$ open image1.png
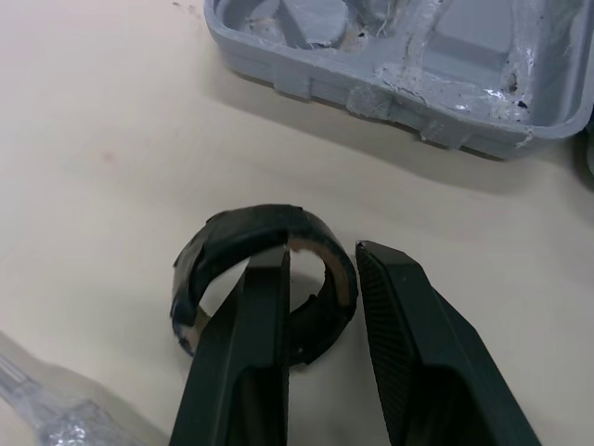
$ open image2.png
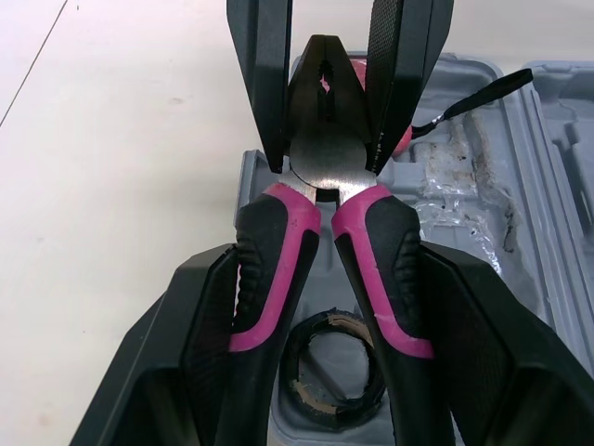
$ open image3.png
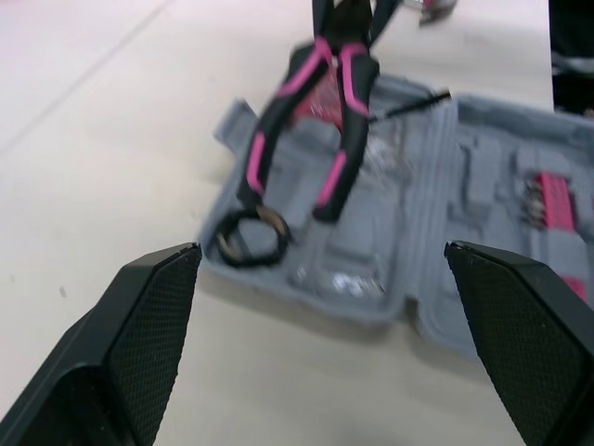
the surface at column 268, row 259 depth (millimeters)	220
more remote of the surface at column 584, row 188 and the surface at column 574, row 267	surface at column 584, row 188
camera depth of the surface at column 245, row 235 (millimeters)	236
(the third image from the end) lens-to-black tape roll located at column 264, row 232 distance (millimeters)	74
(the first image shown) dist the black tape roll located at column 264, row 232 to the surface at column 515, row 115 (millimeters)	104
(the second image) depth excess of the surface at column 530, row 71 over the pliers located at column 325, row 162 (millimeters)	85
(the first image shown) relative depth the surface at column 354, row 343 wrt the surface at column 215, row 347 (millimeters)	33
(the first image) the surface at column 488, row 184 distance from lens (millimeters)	121
